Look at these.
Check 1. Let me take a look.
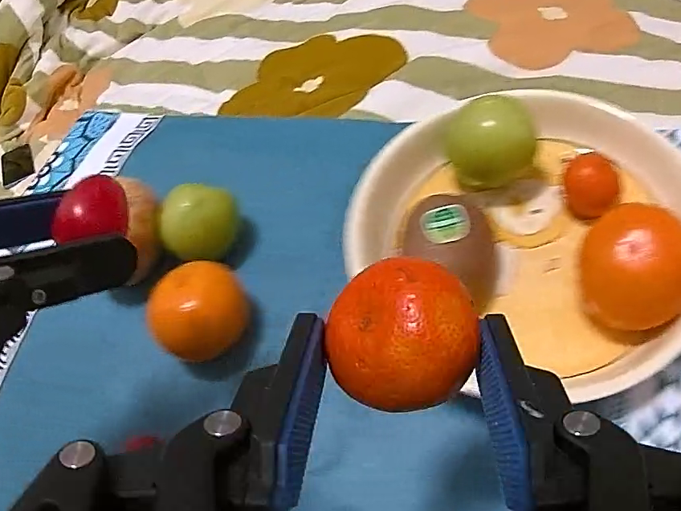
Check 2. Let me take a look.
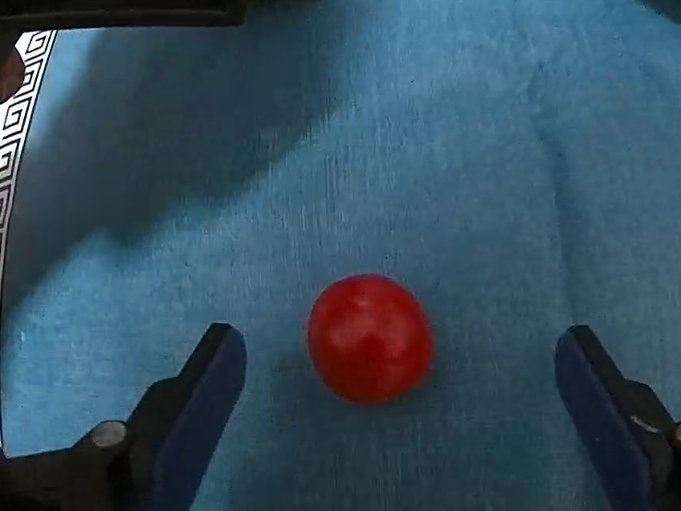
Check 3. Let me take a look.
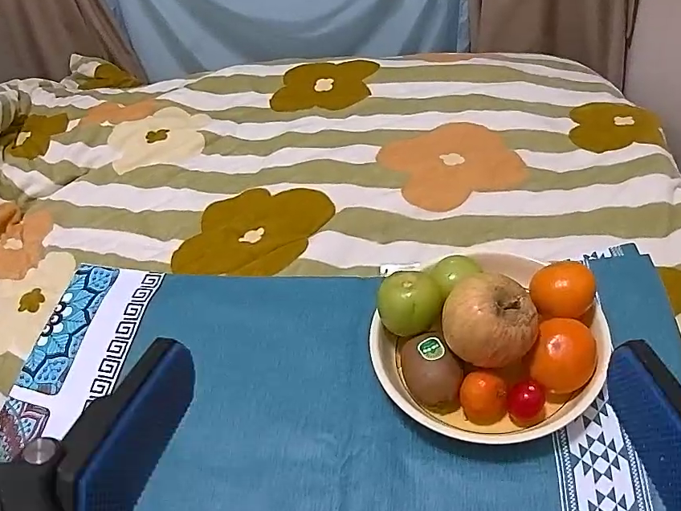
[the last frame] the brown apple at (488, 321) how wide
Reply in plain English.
roughly 73 mm
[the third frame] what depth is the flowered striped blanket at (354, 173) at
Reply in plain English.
Its depth is about 949 mm.
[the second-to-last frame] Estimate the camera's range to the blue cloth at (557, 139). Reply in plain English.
145 mm or so.
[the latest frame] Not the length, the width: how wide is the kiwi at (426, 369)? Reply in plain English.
It measures about 46 mm.
